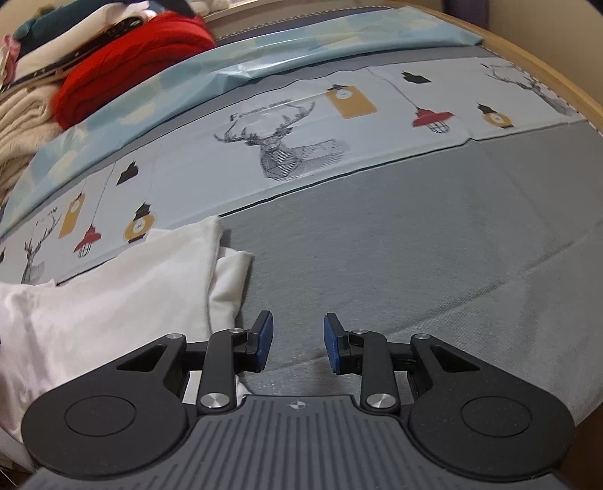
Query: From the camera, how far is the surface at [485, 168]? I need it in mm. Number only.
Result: 305
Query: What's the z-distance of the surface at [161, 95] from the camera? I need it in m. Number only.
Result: 0.624
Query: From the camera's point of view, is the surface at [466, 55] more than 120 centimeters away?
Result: Nope.
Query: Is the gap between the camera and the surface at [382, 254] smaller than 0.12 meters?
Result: Nope.
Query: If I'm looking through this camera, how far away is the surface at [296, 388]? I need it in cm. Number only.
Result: 22.1
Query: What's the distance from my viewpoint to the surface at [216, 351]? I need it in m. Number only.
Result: 0.082
